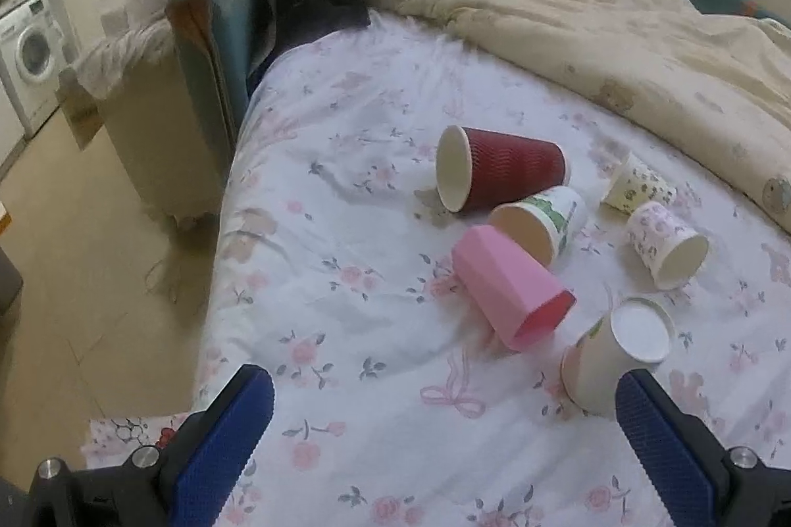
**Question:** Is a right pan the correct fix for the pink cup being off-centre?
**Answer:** Yes

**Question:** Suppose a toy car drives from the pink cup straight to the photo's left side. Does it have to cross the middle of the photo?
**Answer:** Yes

